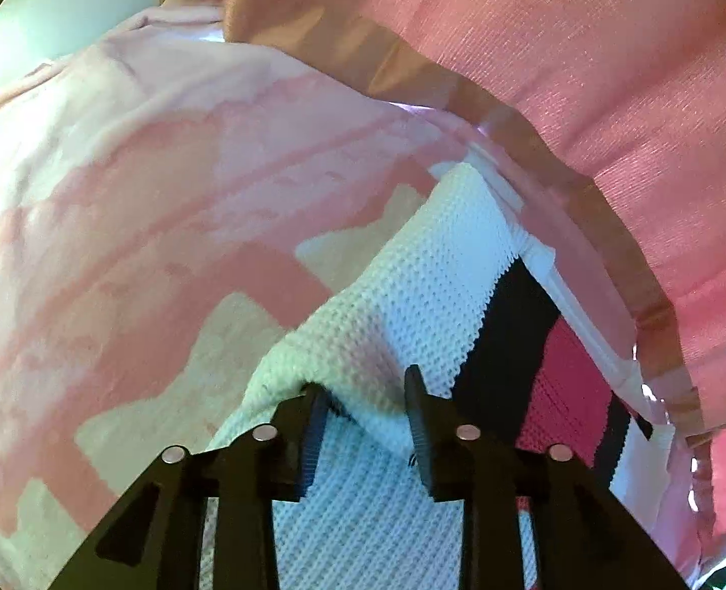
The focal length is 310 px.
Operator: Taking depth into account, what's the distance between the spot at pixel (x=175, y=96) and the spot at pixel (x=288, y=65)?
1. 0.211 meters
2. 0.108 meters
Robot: 2.
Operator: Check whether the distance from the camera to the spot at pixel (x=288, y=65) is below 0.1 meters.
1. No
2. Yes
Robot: 1.
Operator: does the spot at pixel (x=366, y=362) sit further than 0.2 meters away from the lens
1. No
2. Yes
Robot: 1.
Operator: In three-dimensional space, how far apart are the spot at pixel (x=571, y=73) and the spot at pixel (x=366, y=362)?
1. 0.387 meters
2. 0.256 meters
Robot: 2.
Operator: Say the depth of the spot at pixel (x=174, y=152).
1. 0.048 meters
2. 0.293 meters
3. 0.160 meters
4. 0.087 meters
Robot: 3.
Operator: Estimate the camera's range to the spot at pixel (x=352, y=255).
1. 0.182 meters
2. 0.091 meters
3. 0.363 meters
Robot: 1.
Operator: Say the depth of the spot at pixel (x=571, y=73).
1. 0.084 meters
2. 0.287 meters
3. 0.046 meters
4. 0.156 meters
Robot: 4.
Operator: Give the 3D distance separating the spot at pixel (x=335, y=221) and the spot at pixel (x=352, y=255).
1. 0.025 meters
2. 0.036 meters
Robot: 1.
